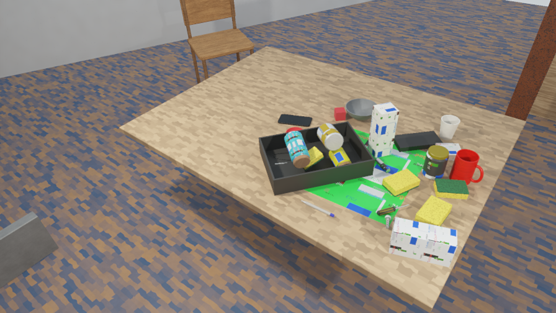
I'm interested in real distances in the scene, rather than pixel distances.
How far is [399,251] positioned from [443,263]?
123mm

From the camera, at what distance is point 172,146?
1.615 metres

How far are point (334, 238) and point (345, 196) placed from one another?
7.51 inches

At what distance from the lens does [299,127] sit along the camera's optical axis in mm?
1653

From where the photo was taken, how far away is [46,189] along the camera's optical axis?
7.942 feet

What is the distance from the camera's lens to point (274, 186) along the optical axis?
1335mm

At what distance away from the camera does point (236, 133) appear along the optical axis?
1667mm

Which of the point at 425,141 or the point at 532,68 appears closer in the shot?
the point at 425,141

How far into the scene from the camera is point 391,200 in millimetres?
1320

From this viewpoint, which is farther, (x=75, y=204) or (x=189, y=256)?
(x=75, y=204)

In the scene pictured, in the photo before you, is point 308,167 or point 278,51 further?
point 278,51

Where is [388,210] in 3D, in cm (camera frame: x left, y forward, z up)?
(-37.0, 126.4, -17.9)

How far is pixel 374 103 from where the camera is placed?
5.639ft

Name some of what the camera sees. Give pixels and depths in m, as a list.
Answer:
- block (339, 113): 1.683 m
- box (416, 141): 1.531 m
- mug (466, 167): 1.308 m
- pen (319, 208): 1.292 m

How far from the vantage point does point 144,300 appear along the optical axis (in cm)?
178.9

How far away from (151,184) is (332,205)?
147.9 centimetres

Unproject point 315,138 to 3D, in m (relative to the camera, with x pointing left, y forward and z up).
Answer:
(-0.156, 1.579, 0.074)

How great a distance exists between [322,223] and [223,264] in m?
0.857
